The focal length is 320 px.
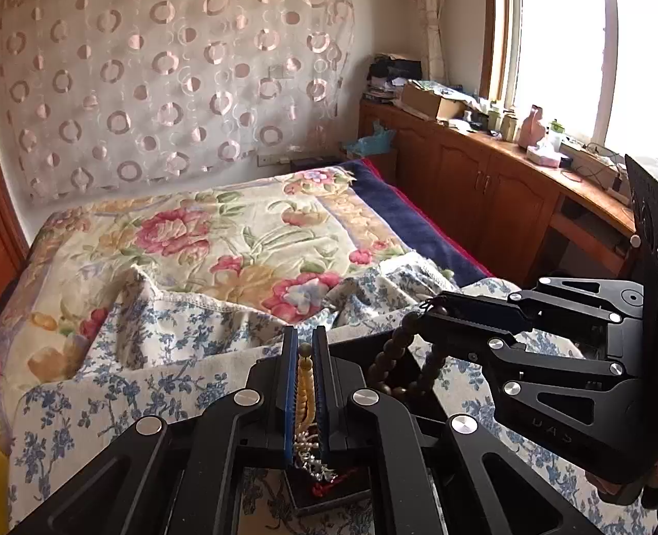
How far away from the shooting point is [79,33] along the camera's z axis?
0.951m

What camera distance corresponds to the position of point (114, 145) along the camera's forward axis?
57.60 inches

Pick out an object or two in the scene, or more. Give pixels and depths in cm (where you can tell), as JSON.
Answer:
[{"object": "bright window", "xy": [603, 41]}, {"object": "floral-quilted bed", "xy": [214, 236], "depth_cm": 97.4}, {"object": "pearl strand", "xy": [303, 391]}]

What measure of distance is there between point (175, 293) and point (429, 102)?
1565 mm

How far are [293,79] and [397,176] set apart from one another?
2.961ft

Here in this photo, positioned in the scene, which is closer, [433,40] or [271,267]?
[271,267]

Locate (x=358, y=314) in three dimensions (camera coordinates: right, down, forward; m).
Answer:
(0.061, 0.097, 0.645)

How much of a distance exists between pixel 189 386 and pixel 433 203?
5.465ft

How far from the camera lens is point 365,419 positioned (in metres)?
0.078

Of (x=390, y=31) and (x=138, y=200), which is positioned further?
(x=390, y=31)

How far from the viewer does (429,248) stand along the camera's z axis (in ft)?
3.236

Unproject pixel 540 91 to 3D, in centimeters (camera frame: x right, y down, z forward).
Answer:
(126.1, -99.9, 133.1)

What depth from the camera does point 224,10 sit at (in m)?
1.284

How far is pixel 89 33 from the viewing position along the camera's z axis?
3.228 feet

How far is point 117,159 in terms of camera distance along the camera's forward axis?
4.970 ft

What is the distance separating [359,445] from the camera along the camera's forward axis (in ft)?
0.230

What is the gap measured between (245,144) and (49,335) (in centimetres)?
166.1

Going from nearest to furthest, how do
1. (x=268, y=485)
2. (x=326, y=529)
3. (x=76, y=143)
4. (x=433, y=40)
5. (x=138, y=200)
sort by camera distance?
(x=326, y=529) → (x=268, y=485) → (x=138, y=200) → (x=76, y=143) → (x=433, y=40)
